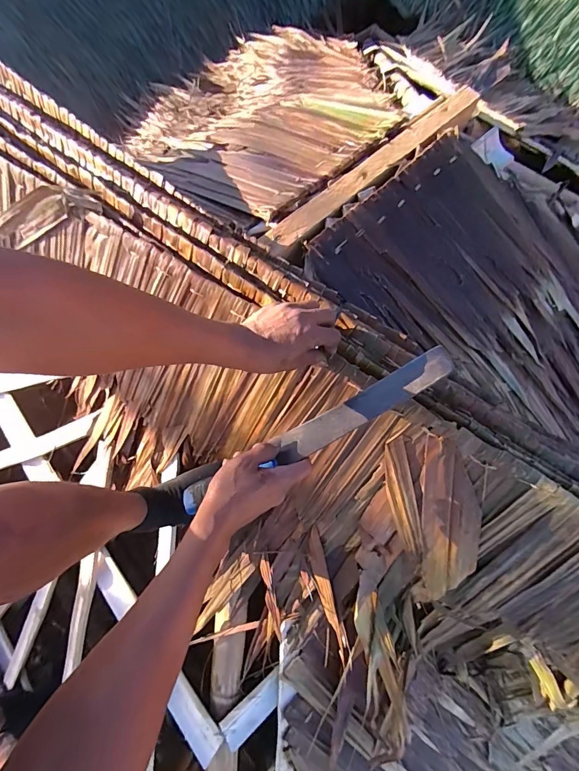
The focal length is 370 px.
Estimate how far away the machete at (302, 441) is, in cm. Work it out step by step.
Opposite edges: (185, 509), (450, 357)
Real size ≈ 37.0 cm
Size in pixels = sqrt((450 - 185)^2 + (509 - 357)^2) = 305 px
Distance = focal length * real size / size in pixels = 370 * 37.0 / 305 = 44.9 cm
